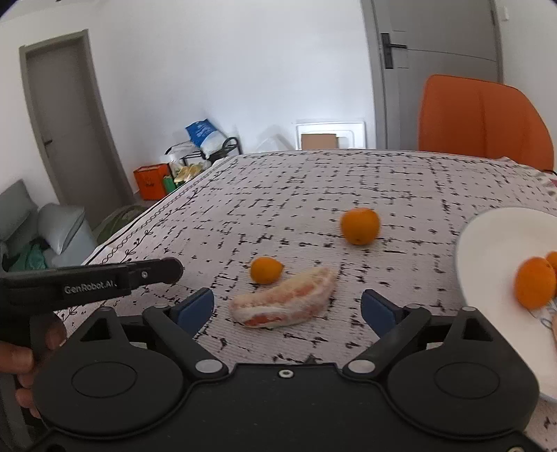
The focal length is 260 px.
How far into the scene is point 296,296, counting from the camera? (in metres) 0.180 meters.
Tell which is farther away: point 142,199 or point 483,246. Point 142,199.
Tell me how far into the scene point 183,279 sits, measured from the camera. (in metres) 0.242 meters.
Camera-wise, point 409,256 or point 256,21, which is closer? Point 409,256.
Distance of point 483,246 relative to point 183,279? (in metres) 0.279 meters.
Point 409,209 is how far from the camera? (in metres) 0.270 meters.
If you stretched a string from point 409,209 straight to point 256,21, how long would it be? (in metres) 1.731 meters.
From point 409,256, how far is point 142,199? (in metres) 2.741 meters.
